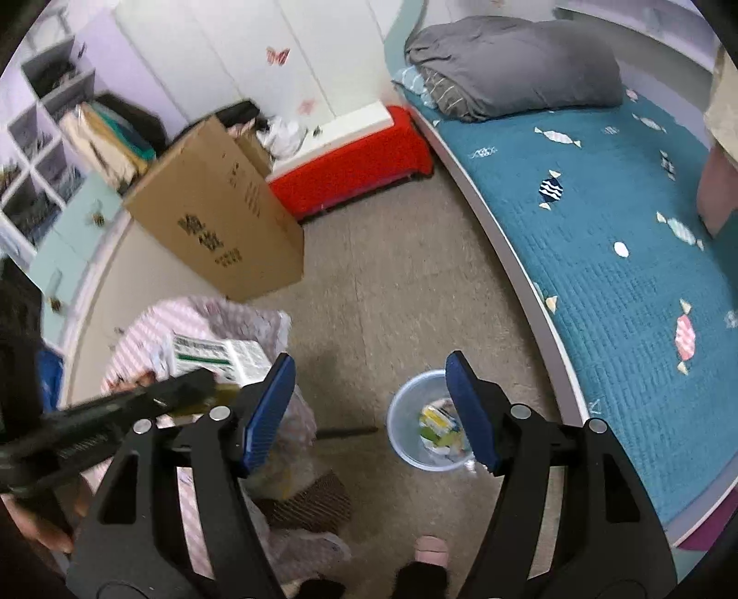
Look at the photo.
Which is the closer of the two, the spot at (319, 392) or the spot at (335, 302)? spot at (319, 392)
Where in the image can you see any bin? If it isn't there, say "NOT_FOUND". (427, 426)
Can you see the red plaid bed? No
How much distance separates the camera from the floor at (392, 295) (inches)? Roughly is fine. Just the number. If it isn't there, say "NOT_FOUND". 45
